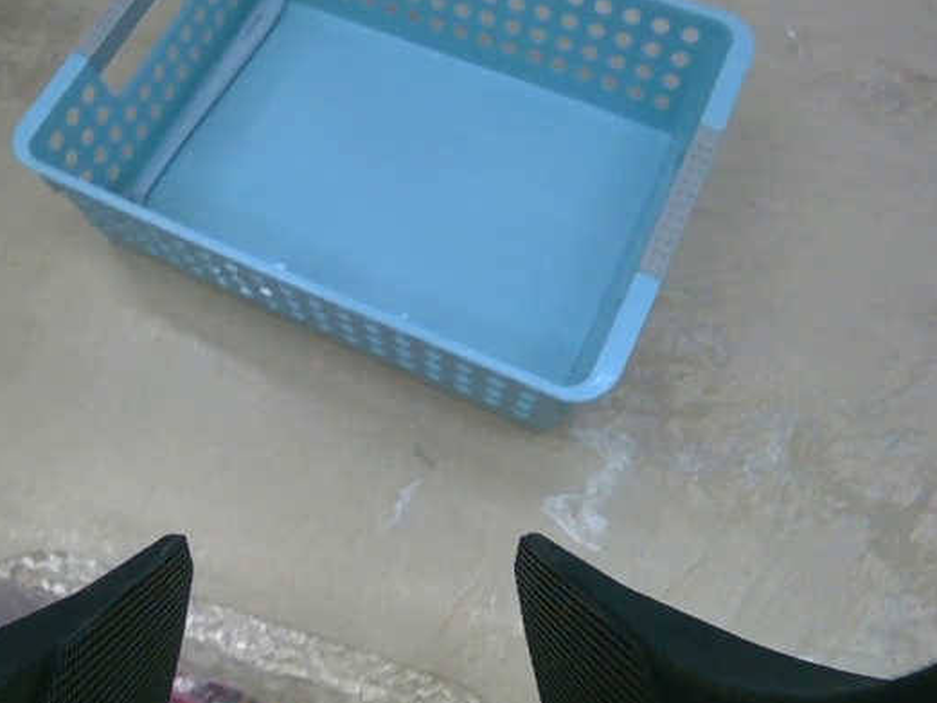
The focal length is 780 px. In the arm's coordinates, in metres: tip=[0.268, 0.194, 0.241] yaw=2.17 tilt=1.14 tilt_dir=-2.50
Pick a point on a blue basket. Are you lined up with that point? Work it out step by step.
Blue basket: at (401, 139)
Where the gripper would land if lowered straight down: (407, 625)
Error right in the image: about 0.007 m
Error up in the image: about 0.263 m
Image right, in the arm's axes = (cos(yaw), sin(yaw)) = (cos(2.17), sin(2.17)) = (-0.564, 0.826)
Image up, in the arm's axes = (-sin(yaw), cos(yaw)) = (-0.826, -0.564)
Move = error right * image right + error up * image up = 0.007 * (-0.564, 0.826) + 0.263 * (-0.826, -0.564) = (-0.221, -0.143) m
New position = tip + move = (0.268, 0.194) + (-0.221, -0.143) = (0.047, 0.051) m
Distance to move = sqrt((-0.221)^2 + (-0.143)^2) = 0.263 m
Lined up (within 0.02 m)? 0.263 >= 0.02, so no
